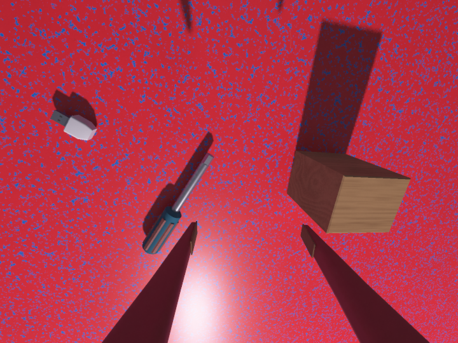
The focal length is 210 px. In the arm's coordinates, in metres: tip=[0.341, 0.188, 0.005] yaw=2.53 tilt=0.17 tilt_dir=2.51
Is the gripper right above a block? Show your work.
Block: at (346, 192)
Spot straight below the gripper: (226, 177)
Offset right in the image ≈ 0.077 m
Offset up in the image ≈ 0.015 m, ignoring height (the point only appears below the landing spot because of the viewpoint)
Image right, in the arm's axes = (cos(yaw), sin(yaw)) = (cos(2.53), sin(2.53)) = (-0.819, 0.574)
Image up, in the arm's axes = (-sin(yaw), cos(yaw)) = (-0.574, -0.819)
Move = offset right × image right + offset up × image up = 0.077 × (-0.819, 0.574) + 0.015 × (-0.574, -0.819) = (-0.072, 0.032) m
New position = tip + move = (0.341, 0.188) + (-0.072, 0.032) = (0.269, 0.220) m
Distance to move = √((-0.072)² + 0.032²) = 0.079 m
Lined up (within 0.02 m)? 0.079 ≥ 0.02, so no
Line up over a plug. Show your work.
Plug: at (75, 125)
Spot straight below the gripper: (226, 177)
Offset right in the image ≈ -0.124 m
Offset up in the image ≈ 0.053 m
Image right, in the arm's axes = (cos(yaw), sin(yaw)) = (cos(2.53), sin(2.53)) = (-0.819, 0.574)
Image up, in the arm's axes = (-sin(yaw), cos(yaw)) = (-0.574, -0.819)
Move = offset right × image right + offset up × image up = -0.124 × (-0.819, 0.574) + 0.053 × (-0.574, -0.819) = (0.071, -0.115) m
New position = tip + move = (0.341, 0.188) + (0.071, -0.115) = (0.412, 0.073) m
Distance to move = √(0.071² + (-0.115)²) = 0.135 m
Lined up before the move (within 0.02 m)? 0.135 ≥ 0.02, so no
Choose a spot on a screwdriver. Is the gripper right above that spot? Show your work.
Screwdriver: at (173, 212)
Spot straight below the gripper: (226, 177)
Offset right in the image ≈ -0.054 m
Offset up in the image ≈ -0.028 m
Image right, in the arm's axes = (cos(yaw), sin(yaw)) = (cos(2.53), sin(2.53)) = (-0.819, 0.574)
Image up, in the arm's axes = (-sin(yaw), cos(yaw)) = (-0.574, -0.819)
Move = offset right × image right + offset up × image up = -0.054 × (-0.819, 0.574) + (-0.028) × (-0.574, -0.819) = (0.060, -0.008) m
New position = tip + move = (0.341, 0.188) + (0.060, -0.008) = (0.401, 0.180) m
Distance to move = √(0.060² + (-0.008)²) = 0.061 m
Lined up (within 0.02 m)? 0.061 ≥ 0.02, so no
